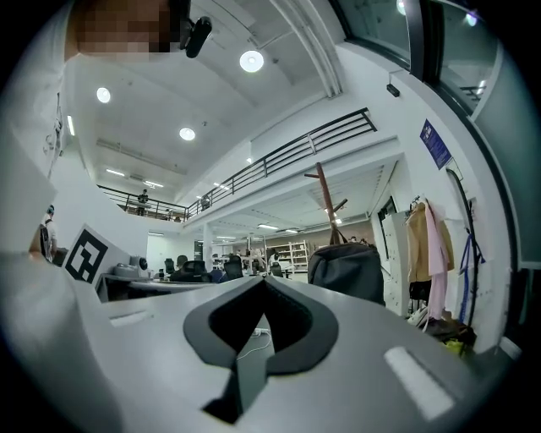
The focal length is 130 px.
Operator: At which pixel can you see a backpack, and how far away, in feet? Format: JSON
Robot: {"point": [347, 271], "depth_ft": 1.3}
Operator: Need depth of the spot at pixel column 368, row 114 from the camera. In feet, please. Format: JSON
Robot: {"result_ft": 6.1}
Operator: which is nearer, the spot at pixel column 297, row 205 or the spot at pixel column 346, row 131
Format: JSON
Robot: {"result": "spot at pixel column 346, row 131"}
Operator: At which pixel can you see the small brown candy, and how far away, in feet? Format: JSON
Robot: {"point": null, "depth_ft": null}
